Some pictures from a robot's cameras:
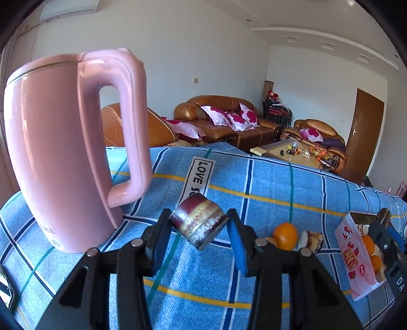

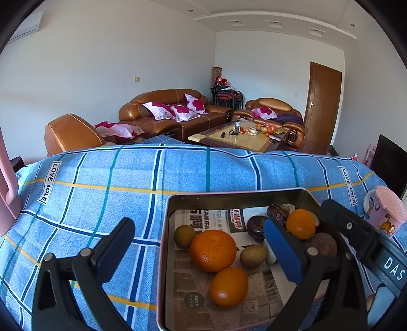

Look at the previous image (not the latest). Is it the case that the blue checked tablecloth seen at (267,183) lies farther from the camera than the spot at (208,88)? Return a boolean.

false

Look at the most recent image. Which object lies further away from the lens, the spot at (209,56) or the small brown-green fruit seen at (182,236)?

The spot at (209,56), it's more distant.

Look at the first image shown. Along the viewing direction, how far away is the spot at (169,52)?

I'd estimate 174 centimeters.

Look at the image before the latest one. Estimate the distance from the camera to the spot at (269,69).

The camera is 334 centimeters from the spot at (269,69).

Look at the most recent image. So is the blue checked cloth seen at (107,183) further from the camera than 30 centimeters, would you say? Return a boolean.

false

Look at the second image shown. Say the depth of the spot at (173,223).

I'd say 19 centimeters.

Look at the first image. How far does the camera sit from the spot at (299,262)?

I'd estimate 6 centimeters.

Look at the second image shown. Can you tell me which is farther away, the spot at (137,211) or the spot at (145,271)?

I'd go with the spot at (137,211).

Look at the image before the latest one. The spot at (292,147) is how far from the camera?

149 centimeters from the camera.

